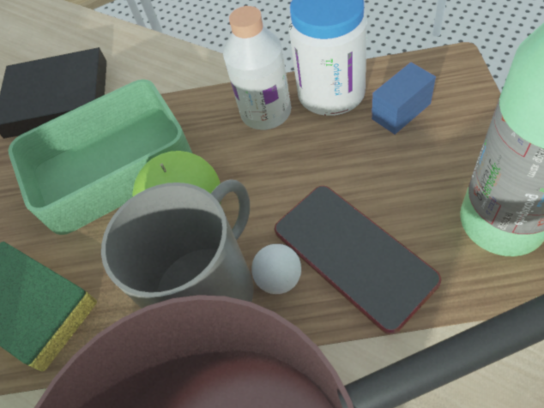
Please verify whether the lens is less than 10 inches from pixel (405, 205). (Y/N)
N.
Checking: how far is the phone at (359, 259) from my camera right now? Give it in inches. A rough figure will do.
Roughly 17 inches from the viewpoint.
What's the depth of pixel (170, 407) in this frame? Give it in inches. A rough figure will do.
The camera is 16 inches from pixel (170, 407).
How far do you reckon the block at (402, 98) is from the bottle at (256, 70)? Give it in inches. A rough figure will do.
Best guess: 6 inches.
Measure the straight-line distance from the ball at (276, 268) to the phone at (359, 259). Give it in inches. A rough figure will do.
That's roughly 3 inches.
How much depth separates the ball at (276, 268) from the block at (402, 98)? Give it in inches. A rough figure will do.
by 3 inches
Which of the bottle at (256, 70) and pixel (502, 123) is the camera farther from?
I'd go with the bottle at (256, 70).
Find the depth of pixel (61, 225). Give it in inches. A rough figure will do.
It's about 19 inches away.
